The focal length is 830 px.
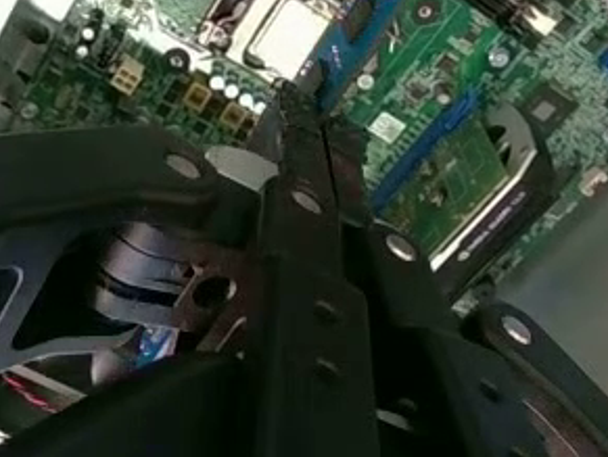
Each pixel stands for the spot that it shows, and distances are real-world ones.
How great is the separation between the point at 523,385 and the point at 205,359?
48mm

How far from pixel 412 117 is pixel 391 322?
0.270 metres

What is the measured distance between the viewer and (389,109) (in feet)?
1.203

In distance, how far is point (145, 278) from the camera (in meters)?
0.111

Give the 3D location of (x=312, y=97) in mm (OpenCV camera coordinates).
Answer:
(2, -27, 173)

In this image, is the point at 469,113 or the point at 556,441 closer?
the point at 556,441

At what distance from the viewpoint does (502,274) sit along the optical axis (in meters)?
0.418

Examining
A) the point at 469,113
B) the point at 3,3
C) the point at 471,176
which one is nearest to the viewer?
the point at 3,3

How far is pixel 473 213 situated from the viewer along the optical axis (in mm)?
313

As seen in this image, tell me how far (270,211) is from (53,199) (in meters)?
0.034

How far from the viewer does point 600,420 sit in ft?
0.360

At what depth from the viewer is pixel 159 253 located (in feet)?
0.364

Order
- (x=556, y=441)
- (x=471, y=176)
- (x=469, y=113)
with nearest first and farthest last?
(x=556, y=441) → (x=471, y=176) → (x=469, y=113)

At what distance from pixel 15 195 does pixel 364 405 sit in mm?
45

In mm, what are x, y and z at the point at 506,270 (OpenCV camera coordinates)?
(99, 20, 416)

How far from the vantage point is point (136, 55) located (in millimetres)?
347

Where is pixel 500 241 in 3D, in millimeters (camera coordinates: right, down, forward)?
(91, 6, 394)

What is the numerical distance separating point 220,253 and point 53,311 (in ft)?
0.080

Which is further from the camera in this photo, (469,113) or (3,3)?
(469,113)

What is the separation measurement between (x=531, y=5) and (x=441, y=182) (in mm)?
77

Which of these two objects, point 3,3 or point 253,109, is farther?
point 253,109

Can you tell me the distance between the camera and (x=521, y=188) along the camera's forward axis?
12.17 inches

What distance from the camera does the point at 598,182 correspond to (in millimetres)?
386
